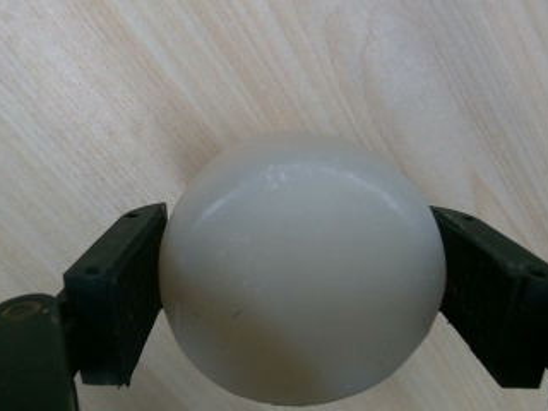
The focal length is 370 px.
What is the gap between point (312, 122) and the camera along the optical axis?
13.1cm

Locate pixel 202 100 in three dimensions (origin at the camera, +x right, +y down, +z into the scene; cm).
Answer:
(-2.4, -3.6, 12.6)

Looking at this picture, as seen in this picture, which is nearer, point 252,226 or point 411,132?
point 252,226

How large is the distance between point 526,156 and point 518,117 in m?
0.016

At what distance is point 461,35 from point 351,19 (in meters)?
0.039

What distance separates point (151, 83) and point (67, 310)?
0.272ft

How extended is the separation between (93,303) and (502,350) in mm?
76

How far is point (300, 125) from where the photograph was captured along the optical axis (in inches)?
5.17

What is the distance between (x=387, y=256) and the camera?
0.254 feet

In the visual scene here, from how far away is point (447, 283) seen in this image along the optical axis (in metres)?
0.088

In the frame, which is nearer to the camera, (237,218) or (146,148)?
(237,218)

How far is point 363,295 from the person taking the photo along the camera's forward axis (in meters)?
0.079

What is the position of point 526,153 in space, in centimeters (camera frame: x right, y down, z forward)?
(9.5, -2.0, 14.2)

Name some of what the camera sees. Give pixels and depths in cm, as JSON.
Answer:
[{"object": "smooth white egg-shaped ball", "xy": [303, 283], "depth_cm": 7.7}]

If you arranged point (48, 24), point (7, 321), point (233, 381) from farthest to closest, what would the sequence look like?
point (48, 24) > point (233, 381) > point (7, 321)

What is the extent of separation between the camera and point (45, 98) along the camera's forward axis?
12.1 centimetres

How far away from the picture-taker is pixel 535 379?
0.073m

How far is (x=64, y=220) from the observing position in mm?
132
